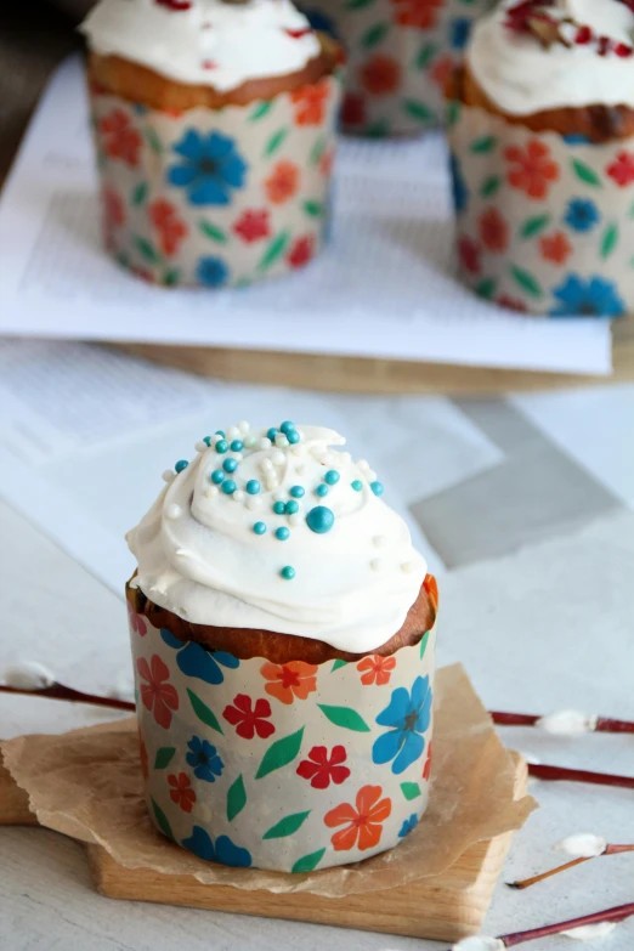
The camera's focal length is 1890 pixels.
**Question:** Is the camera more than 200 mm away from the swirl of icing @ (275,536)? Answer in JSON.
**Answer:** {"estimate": true}

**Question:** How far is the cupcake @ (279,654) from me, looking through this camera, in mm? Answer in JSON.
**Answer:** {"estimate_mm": 429}

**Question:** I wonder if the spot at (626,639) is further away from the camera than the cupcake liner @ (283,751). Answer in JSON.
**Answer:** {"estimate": true}

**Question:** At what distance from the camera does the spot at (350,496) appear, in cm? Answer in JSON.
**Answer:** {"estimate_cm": 44.7}

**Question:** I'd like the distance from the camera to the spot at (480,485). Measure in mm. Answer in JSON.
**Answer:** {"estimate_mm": 651}

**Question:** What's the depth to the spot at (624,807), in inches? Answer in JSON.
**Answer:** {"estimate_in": 19.8}

